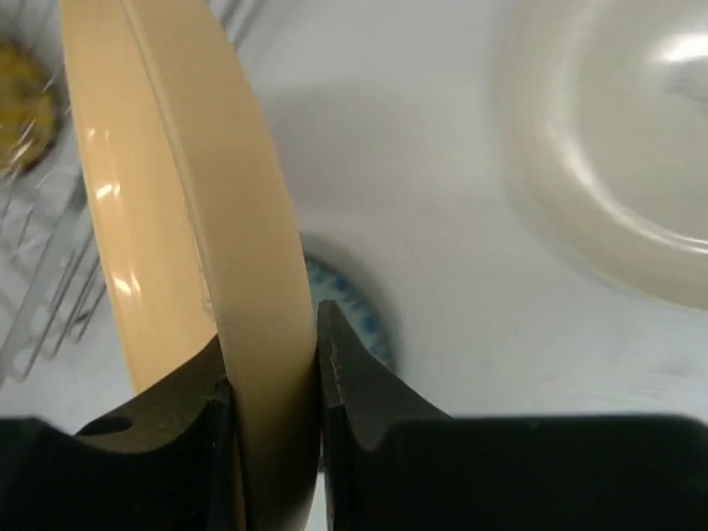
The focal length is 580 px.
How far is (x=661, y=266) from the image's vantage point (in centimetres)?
28.2

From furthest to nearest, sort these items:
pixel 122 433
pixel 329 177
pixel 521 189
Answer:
pixel 329 177 > pixel 521 189 > pixel 122 433

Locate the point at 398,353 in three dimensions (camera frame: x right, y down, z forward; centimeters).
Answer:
(2.6, 5.2, 35.4)

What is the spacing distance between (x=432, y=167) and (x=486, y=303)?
8.1 cm

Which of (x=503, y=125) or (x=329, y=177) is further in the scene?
(x=329, y=177)

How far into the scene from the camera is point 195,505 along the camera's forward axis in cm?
5.9

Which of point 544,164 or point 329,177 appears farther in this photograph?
point 329,177

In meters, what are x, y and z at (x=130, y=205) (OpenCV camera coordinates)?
(-0.092, -0.025, 0.231)

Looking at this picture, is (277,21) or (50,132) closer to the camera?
(277,21)

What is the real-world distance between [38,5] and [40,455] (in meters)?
0.510

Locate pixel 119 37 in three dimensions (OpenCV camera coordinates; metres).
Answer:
(-0.079, -0.077, 0.186)

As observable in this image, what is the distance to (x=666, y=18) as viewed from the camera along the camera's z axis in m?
0.260

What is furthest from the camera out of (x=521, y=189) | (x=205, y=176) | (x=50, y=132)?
(x=50, y=132)

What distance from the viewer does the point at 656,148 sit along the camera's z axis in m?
0.273

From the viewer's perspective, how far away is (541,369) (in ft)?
1.046

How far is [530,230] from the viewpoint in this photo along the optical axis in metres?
0.306

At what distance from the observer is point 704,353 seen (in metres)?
0.283

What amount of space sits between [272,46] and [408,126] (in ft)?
0.339

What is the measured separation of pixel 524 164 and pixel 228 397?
249 mm

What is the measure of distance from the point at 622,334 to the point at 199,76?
0.265 m

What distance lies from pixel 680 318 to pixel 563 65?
0.436 feet

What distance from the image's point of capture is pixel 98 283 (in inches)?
18.36

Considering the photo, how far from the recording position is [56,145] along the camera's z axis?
0.457m
